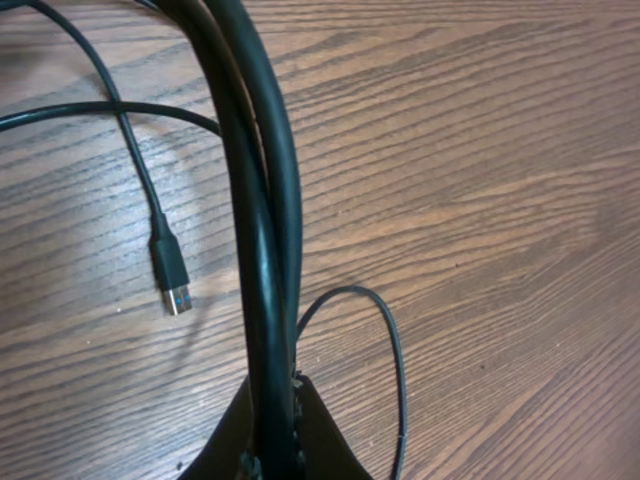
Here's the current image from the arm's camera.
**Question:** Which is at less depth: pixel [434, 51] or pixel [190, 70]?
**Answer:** pixel [190, 70]

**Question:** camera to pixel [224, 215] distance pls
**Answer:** 0.227 meters

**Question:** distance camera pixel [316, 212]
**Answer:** 0.255 meters

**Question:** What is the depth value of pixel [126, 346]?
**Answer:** 0.201 meters

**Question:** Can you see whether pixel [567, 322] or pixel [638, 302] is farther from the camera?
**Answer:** pixel [638, 302]

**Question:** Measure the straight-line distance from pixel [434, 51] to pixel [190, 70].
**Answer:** 0.174 meters

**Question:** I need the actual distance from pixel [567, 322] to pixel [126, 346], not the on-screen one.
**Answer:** 0.349 meters

